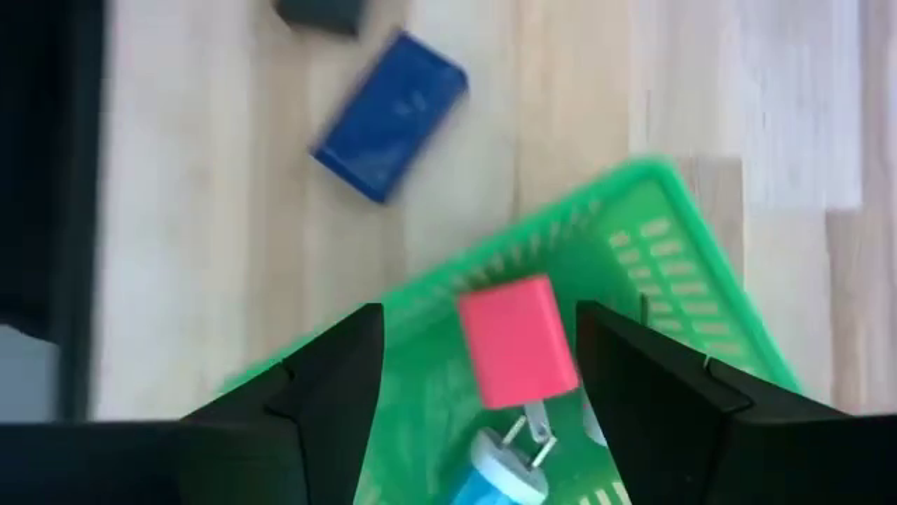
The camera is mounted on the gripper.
- gripper aperture needed for the navy box seen at (390, 115)? I need it in centimetres. Digits only.
= 3.5
- Check the length of the navy box seen at (390, 115). I need it in centimetres. Digits only.
= 6.3
- ok so the navy box seen at (390, 115) and the red block seen at (517, 341), which one is further away from the camera in this shot
= navy box
- How far is the light blue plug seen at (499, 470) from the green basket seen at (659, 267)? I need it in centimetres. Digits only.
= 9.4
